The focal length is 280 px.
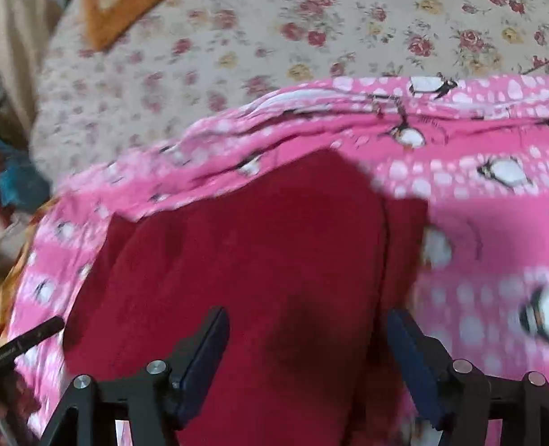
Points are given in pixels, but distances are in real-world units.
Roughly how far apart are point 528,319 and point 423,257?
0.087m

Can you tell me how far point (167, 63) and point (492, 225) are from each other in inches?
17.15

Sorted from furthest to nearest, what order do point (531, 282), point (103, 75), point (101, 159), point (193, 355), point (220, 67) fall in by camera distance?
point (101, 159) → point (103, 75) → point (220, 67) → point (531, 282) → point (193, 355)

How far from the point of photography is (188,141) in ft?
1.061

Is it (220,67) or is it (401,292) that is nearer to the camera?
(401,292)

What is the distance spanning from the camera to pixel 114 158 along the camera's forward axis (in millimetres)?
453

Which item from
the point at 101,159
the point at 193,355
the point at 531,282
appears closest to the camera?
the point at 193,355

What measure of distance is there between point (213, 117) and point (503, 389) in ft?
1.133

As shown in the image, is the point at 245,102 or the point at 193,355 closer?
the point at 193,355

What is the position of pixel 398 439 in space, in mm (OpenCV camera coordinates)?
(62, 114, 102)

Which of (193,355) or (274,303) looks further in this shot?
(274,303)

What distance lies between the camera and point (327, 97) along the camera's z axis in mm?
249

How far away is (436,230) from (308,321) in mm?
115

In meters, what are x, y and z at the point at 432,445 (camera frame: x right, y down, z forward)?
(0.079, 0.115, 0.091)

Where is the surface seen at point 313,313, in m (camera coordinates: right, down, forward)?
(0.022, 0.054, 0.156)

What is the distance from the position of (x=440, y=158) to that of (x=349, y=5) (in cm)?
20.0

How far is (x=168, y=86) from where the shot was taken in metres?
0.353

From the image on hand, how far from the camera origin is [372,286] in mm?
156

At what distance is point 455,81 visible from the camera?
0.206 m

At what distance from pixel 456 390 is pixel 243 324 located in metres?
0.134

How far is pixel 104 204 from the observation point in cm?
49.2

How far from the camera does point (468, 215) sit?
17.3cm

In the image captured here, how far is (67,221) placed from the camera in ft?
1.621
